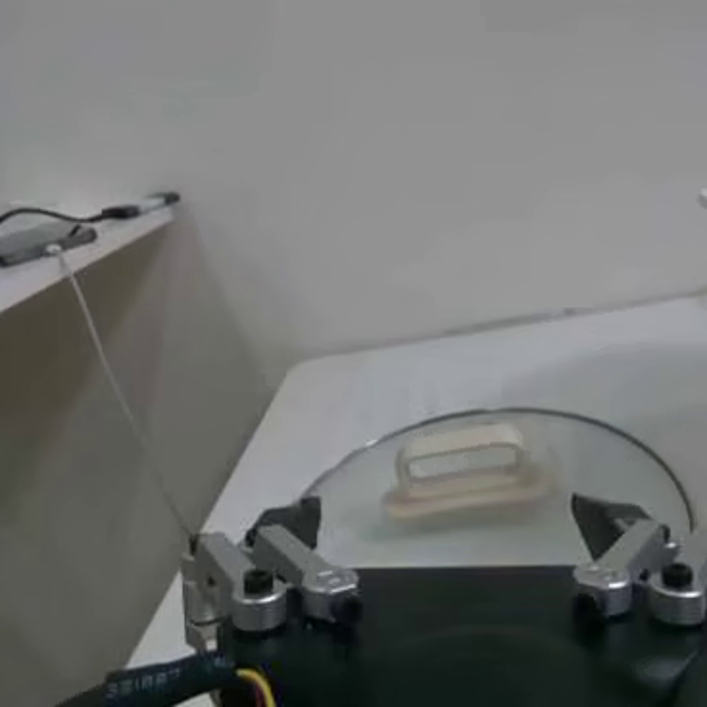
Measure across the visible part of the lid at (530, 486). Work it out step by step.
True size ~ 27.4 cm
Opposite edges: (308, 490), (679, 484)
Apparent size = sqrt((679 - 308)**2 + (490 - 484)**2) = 371 px
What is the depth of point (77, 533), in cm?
91.9
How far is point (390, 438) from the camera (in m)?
0.55
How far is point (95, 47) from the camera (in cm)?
65.3
